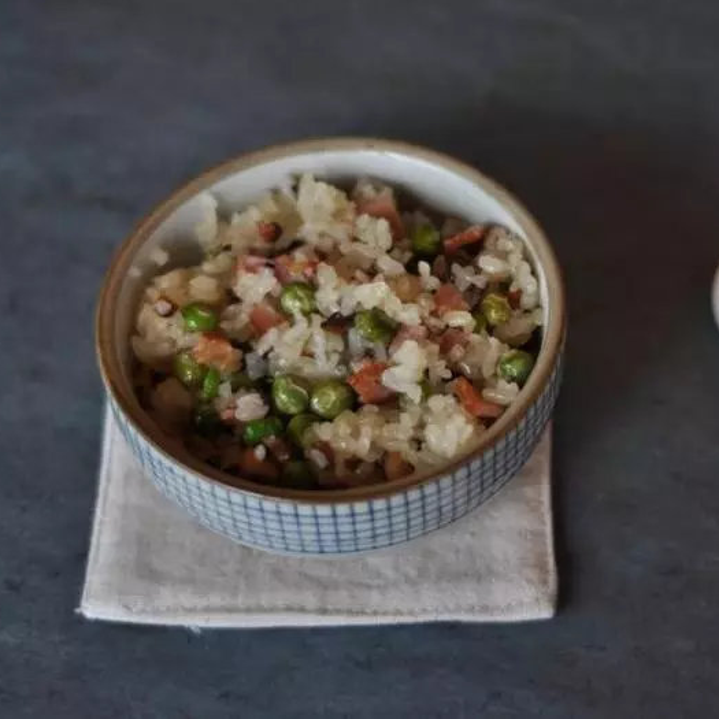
the bowl rim at pixel x=275, y=154_width	0.118m
width of the blue grid pattern bowl at pixel x=351, y=504	0.111m
the beige linen cloth at pixel x=314, y=588 end-to-end length	0.119m
